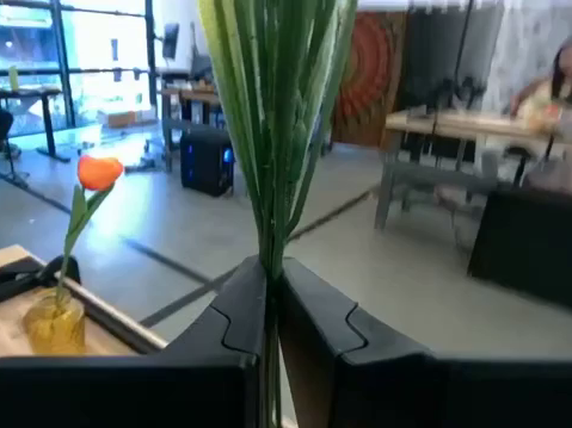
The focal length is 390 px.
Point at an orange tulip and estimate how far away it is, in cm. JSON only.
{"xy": [100, 171], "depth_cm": 37.8}
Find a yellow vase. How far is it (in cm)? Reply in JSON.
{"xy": [53, 321], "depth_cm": 48.0}
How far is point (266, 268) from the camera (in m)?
0.099
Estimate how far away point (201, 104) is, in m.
3.683
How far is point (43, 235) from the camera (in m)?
2.617
